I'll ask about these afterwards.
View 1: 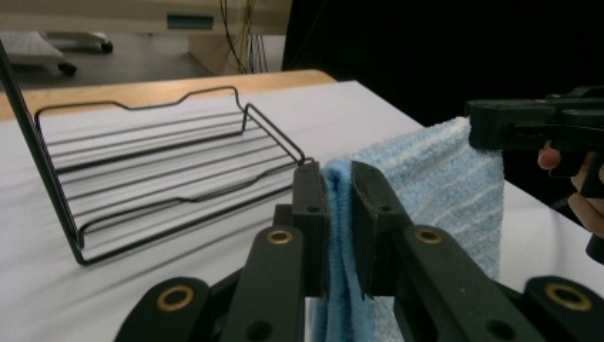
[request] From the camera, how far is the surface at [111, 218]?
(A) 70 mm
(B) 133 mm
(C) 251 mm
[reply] (C)
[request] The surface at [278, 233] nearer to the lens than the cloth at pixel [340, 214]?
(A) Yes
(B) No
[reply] (A)
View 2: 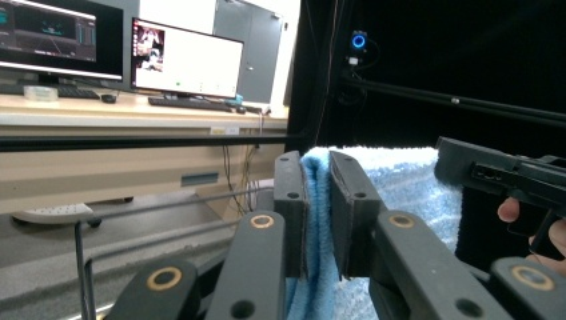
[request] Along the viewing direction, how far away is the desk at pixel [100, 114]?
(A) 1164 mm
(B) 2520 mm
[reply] (A)
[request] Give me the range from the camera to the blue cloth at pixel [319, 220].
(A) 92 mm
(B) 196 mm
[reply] (A)
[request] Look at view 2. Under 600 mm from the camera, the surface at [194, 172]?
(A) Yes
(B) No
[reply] (B)
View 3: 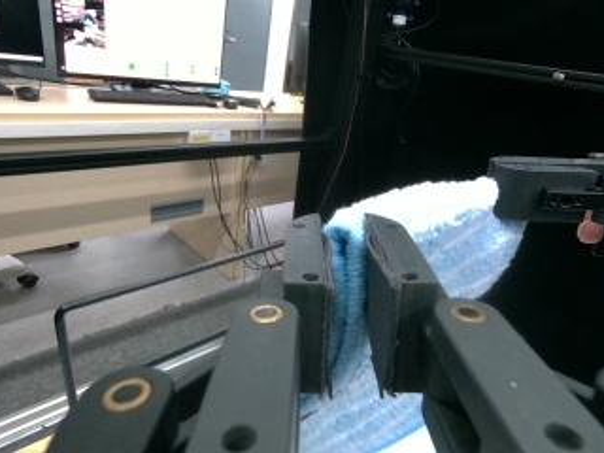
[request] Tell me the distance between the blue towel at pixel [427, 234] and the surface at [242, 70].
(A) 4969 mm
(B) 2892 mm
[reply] (A)
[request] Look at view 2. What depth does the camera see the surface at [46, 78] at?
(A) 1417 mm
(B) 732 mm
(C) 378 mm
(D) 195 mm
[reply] (A)
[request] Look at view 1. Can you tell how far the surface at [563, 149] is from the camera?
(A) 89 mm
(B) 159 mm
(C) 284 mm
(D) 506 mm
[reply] (B)
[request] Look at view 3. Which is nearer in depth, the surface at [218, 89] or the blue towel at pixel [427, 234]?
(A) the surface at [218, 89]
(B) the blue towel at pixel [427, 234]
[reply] (B)
